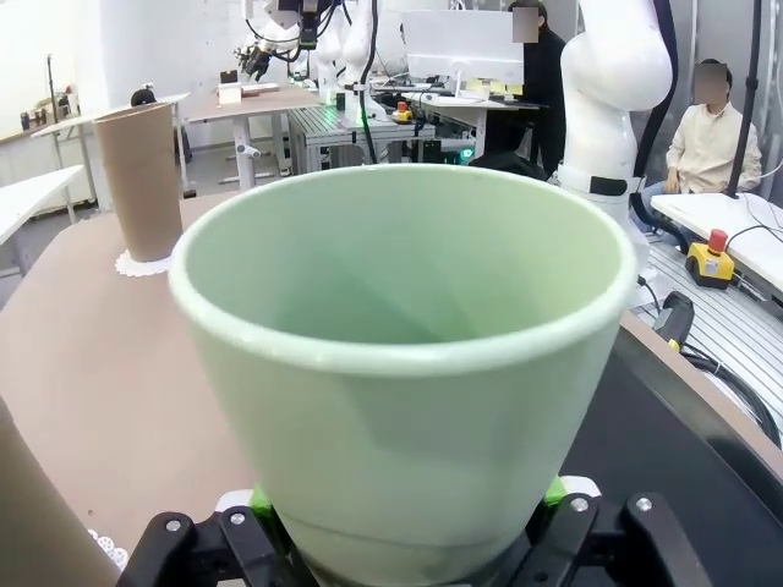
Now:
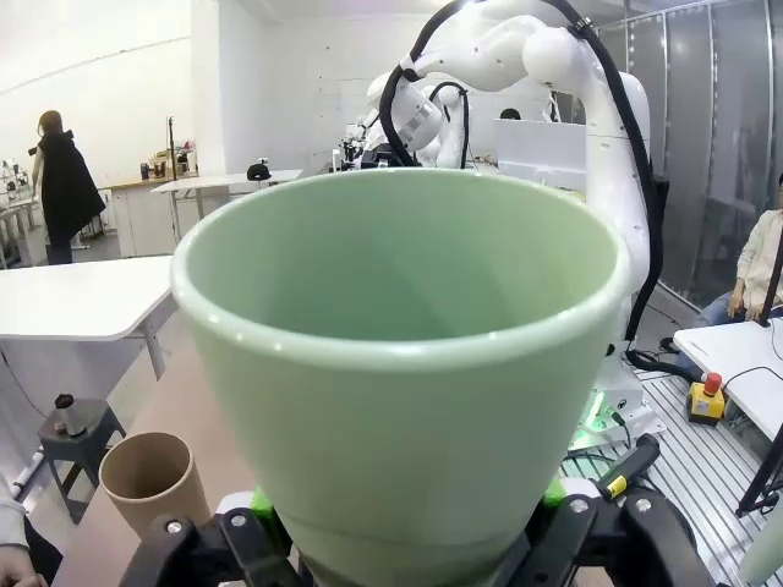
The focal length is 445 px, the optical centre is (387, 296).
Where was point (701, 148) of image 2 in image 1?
hidden
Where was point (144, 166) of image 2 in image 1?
[25, 116]
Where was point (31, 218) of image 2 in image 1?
out of view
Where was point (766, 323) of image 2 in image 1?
[735, 196]
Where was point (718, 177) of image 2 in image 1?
hidden
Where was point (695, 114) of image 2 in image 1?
hidden
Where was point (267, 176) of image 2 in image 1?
[152, 101]
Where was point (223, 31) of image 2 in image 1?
out of view
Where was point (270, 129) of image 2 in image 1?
[154, 60]
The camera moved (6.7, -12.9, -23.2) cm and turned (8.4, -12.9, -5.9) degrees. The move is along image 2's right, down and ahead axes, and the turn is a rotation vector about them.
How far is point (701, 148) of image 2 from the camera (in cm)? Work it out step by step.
Same point in image 1: hidden, so can't triangulate
Depth by eye ≈ 276.7 cm
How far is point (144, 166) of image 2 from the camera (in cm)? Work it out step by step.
Same point in image 1: (25, 116)
Lens distortion: too large to triangulate
Depth by eye ≈ 383.5 cm
